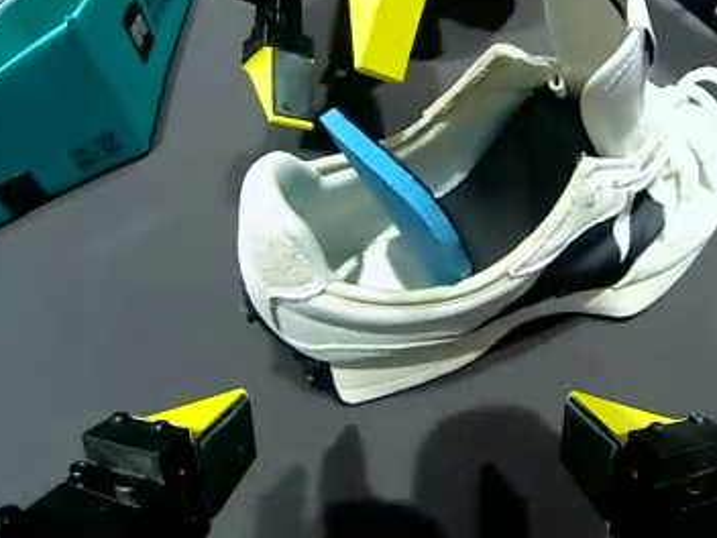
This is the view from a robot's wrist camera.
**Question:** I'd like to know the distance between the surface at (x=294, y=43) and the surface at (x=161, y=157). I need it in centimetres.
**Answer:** I'd say 20.8 cm.

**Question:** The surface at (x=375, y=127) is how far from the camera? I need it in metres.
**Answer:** It's about 0.299 m away.

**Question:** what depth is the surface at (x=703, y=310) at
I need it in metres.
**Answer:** Approximately 0.189 m.

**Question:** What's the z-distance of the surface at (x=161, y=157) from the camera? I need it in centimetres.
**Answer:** About 32.7 cm from the camera.

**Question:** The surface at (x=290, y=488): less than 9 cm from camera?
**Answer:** no

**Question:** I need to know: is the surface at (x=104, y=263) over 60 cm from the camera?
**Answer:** no

